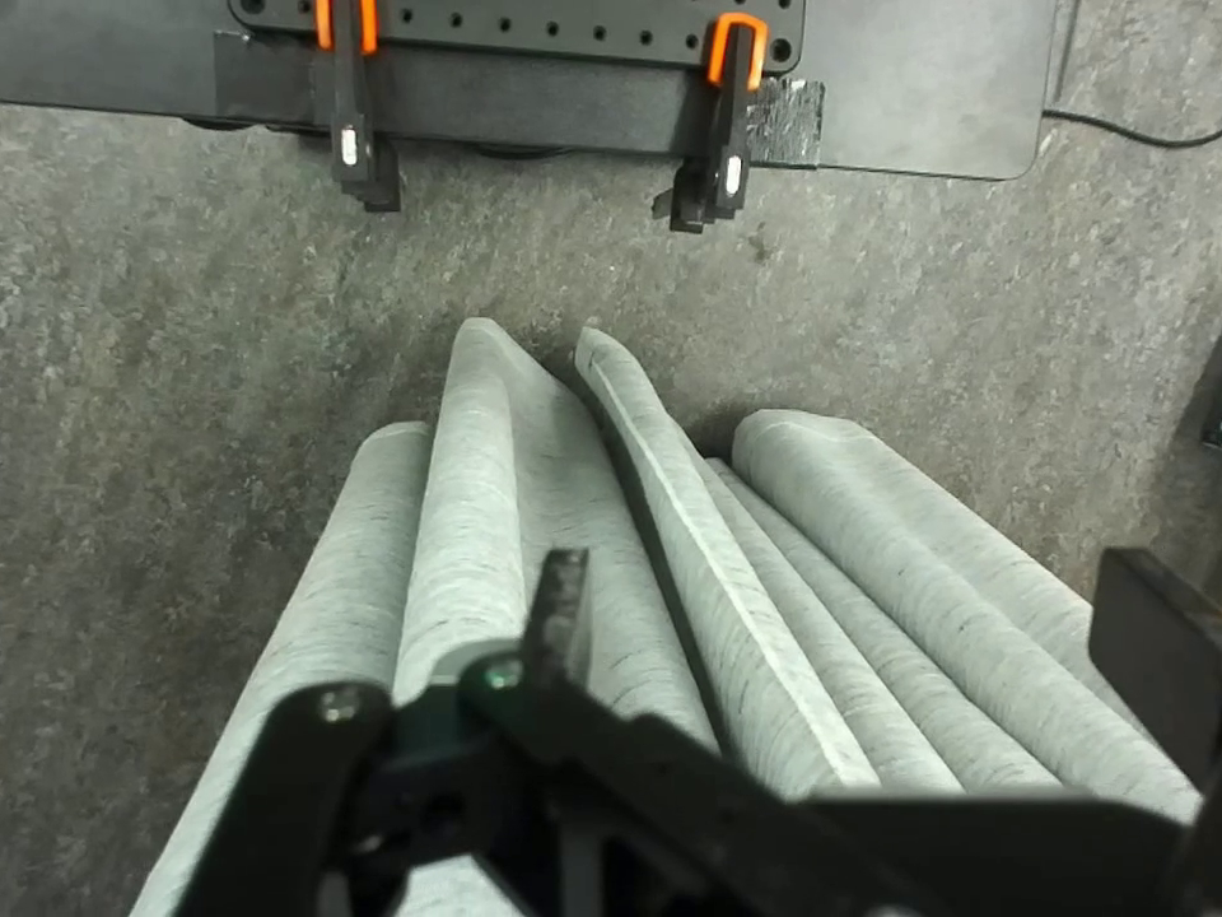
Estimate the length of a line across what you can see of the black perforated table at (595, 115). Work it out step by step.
Actual size ≈ 50.2 cm
Edges: (145, 115), (1043, 115)
Size in the image = 1043 - 145 = 898 px
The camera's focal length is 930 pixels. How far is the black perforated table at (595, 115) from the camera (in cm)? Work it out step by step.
Distance from the camera = focal length * actual size / size in the image = 930 * 50.2 / 898 = 52.0 cm
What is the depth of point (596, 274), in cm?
133.3
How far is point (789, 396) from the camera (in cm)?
139.6
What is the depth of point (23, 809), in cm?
138.2
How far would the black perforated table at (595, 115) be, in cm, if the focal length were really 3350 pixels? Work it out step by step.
Distance from the camera = focal length * actual size / size in the image = 3350 * 50.2 / 898 = 187.3 cm
